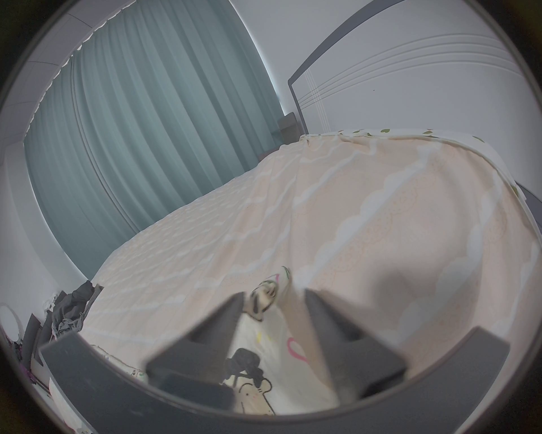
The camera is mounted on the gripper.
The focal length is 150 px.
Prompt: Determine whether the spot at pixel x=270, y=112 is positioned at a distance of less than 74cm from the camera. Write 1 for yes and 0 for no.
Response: 0

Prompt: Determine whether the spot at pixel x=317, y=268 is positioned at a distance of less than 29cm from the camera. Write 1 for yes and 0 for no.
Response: 1

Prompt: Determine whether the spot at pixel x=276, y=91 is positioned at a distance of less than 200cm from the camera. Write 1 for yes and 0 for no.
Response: 1

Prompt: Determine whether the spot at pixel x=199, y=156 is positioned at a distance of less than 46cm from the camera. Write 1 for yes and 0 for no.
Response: 0

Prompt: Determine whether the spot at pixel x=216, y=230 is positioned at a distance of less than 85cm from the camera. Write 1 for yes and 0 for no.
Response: 1

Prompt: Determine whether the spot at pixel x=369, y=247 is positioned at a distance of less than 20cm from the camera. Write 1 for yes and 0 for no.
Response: 1

